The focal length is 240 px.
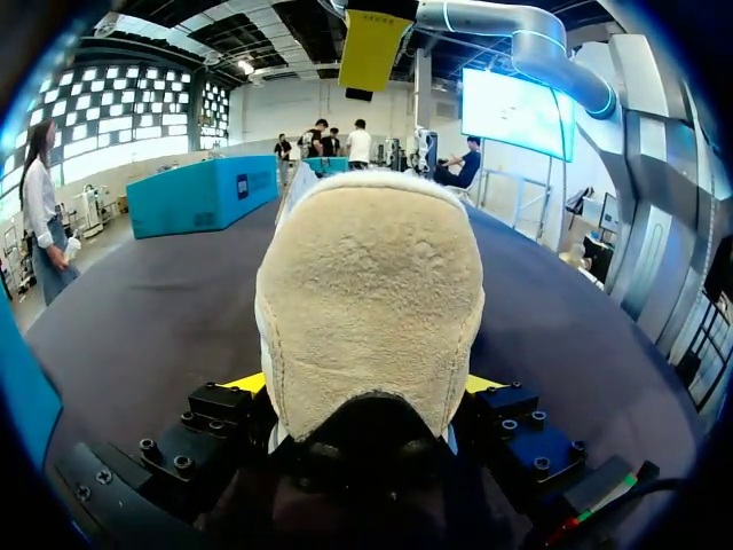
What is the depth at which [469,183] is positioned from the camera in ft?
9.709

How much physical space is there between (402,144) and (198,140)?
536.3cm

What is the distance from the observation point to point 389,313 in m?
0.064

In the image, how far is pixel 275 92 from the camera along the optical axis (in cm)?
456.6

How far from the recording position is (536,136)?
4.233 ft

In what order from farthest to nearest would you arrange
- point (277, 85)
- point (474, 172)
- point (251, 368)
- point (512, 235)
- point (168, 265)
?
point (277, 85) → point (474, 172) → point (512, 235) → point (168, 265) → point (251, 368)

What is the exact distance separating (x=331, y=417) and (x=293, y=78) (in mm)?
7081

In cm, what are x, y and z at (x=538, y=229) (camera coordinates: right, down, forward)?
(241.3, -70.5, 267.3)

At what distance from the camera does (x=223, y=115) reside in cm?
464.2

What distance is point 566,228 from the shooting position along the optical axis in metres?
2.163

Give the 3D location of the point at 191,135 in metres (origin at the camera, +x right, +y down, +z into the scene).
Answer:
(-4.347, -3.643, 4.099)

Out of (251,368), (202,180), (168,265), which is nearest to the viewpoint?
(251,368)

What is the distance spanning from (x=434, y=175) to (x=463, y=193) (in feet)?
2.354

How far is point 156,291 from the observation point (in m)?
0.207

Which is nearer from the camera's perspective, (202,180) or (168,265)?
(168,265)

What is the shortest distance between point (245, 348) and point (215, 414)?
0.325ft

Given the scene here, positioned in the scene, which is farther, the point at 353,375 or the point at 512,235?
the point at 512,235

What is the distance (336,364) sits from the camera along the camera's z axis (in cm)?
6.5

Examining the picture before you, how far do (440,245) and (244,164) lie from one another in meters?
0.548

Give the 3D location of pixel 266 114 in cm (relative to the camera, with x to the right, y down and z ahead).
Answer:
(-256.0, -433.6, 483.1)

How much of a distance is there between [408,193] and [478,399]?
0.077m

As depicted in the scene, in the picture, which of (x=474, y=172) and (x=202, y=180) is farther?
(x=474, y=172)

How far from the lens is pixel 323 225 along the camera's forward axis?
0.063m
